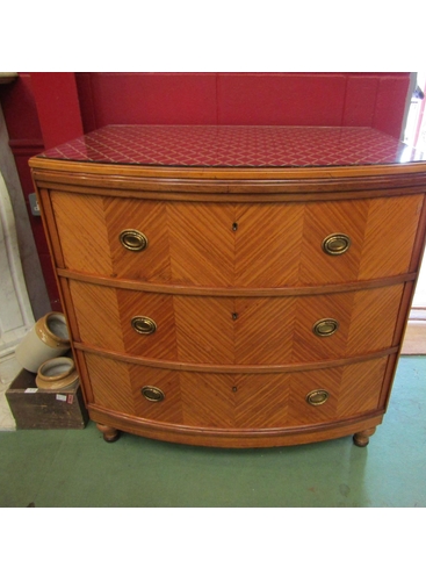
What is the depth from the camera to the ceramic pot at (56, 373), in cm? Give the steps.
Edges: (35, 377), (78, 377)
Actual size across the line of sight ≈ 16.5 cm
Size in the image = 78 - 35 = 43 px
Focal length ≈ 400 px
Distance = focal length · actual size / size in the image = 400 · 16.5 / 43 = 153.5 cm
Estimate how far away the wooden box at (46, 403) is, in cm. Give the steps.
Edges: (6, 399), (83, 399)
Actual size across the line of sight ≈ 30.2 cm
Size in the image = 83 - 6 = 77 px
Distance = focal length · actual size / size in the image = 400 · 30.2 / 77 = 156.9 cm
